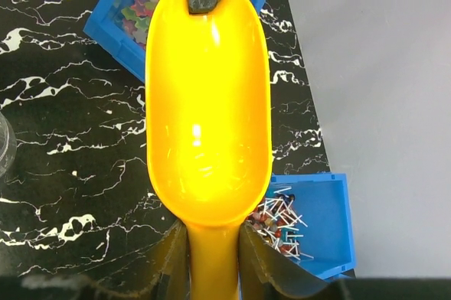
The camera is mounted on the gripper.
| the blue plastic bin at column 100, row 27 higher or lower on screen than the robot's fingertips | higher |
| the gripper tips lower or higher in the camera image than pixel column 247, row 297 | higher |
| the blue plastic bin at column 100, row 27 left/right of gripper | left |
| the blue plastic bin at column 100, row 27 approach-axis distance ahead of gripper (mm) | 268 |
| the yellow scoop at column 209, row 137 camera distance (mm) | 142 |
